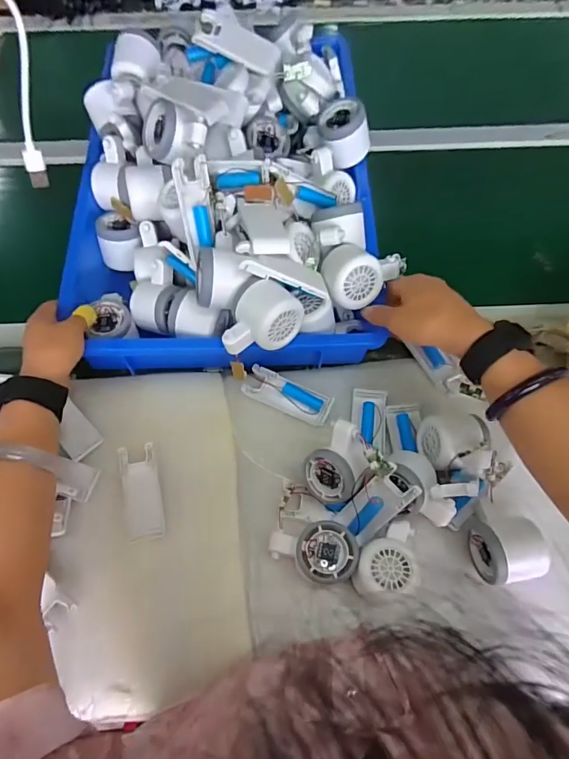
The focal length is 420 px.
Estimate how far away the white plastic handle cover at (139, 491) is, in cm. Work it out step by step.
Edge pixels: (146, 443), (157, 537)
Actual size ≈ 10.0 cm
Size in pixels = sqrt((157 - 146)^2 + (537 - 443)^2) = 95 px
Distance = focal length * actual size / size in pixels = 420 * 10.0 / 95 = 44.2 cm
